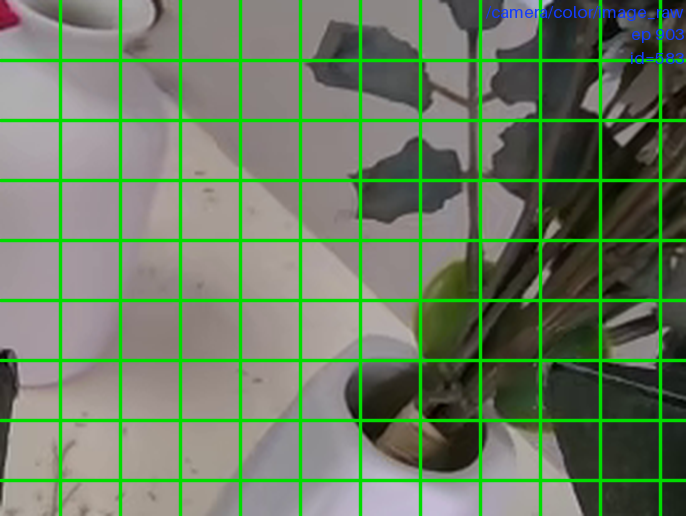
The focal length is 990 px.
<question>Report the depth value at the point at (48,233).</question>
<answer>The point at (48,233) sits about 30.3 cm away.</answer>
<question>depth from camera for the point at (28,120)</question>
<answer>28.3 cm from the camera.</answer>
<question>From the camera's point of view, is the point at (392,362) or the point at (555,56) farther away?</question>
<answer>The point at (392,362) is further away.</answer>
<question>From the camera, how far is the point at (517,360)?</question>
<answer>Somewhere near 19.3 cm.</answer>
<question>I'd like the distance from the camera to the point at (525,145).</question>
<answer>19.3 cm or so.</answer>
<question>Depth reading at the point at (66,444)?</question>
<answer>33.9 cm from the camera.</answer>
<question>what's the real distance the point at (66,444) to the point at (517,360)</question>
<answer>About 20.1 cm.</answer>
